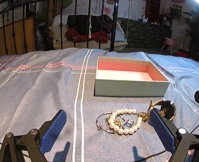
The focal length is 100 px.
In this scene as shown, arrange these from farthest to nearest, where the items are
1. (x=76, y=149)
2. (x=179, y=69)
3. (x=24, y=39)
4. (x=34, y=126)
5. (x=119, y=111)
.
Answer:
(x=24, y=39), (x=179, y=69), (x=119, y=111), (x=34, y=126), (x=76, y=149)

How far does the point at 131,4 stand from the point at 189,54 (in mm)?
1971

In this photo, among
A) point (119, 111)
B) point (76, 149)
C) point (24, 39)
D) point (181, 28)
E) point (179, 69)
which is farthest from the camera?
point (181, 28)

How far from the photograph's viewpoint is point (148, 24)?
2.23 meters

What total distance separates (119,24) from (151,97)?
2.32 metres

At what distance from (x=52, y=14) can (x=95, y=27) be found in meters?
0.97

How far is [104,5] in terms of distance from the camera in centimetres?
210.9

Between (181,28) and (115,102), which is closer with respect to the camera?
(115,102)

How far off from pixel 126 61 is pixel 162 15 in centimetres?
331.1

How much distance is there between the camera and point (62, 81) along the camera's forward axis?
0.28 meters

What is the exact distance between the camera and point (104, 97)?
0.25 metres

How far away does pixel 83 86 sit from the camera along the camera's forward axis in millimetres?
288

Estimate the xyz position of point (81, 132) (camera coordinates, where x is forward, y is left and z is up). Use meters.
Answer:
(0.163, 0.033, -0.087)

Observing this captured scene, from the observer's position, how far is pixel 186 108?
19.8 centimetres

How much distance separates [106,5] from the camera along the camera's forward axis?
2120 mm

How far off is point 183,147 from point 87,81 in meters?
0.29

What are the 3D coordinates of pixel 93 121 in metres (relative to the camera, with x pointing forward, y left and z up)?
(0.186, 0.012, -0.076)

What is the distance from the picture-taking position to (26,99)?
210 mm

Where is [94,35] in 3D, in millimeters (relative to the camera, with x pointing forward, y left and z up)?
(1374, 82, 642)

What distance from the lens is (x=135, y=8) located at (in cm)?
229.2

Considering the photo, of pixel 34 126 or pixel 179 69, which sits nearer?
pixel 34 126

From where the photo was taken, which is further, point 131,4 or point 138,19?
point 138,19

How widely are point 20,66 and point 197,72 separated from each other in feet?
3.02
